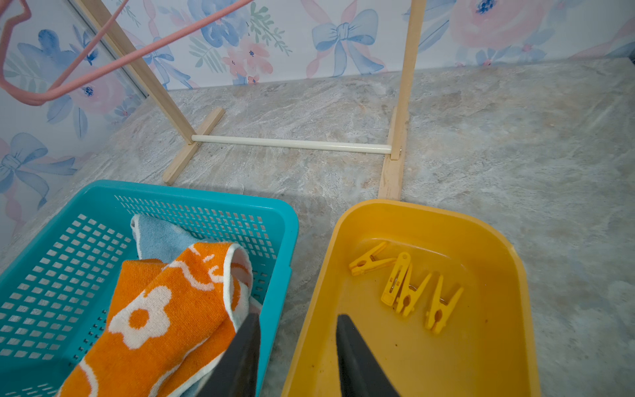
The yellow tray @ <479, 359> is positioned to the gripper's right.
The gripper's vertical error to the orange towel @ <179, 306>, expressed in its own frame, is 92 millimeters down.
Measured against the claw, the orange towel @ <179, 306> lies left.
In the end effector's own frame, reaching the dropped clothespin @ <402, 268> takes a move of 108 millimeters right, 87 millimeters down and 127 millimeters forward.
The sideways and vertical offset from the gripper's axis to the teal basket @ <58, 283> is 345 millimeters left and 150 millimeters down.
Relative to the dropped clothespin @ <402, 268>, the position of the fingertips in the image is lower.
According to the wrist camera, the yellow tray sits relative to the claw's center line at 130 millimeters down.
